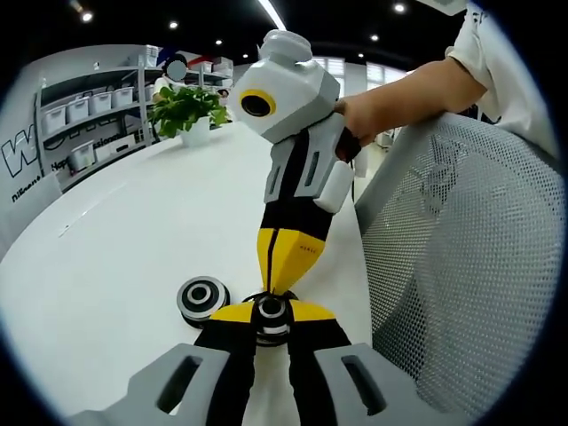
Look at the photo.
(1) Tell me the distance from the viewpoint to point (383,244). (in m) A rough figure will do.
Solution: 0.20
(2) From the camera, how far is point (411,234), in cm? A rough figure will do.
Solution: 17
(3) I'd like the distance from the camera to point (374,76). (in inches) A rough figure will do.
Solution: 155
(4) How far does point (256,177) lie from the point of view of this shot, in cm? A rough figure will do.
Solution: 38
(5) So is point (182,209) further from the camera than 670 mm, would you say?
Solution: Nope.
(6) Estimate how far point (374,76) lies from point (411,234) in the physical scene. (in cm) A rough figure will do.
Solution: 621
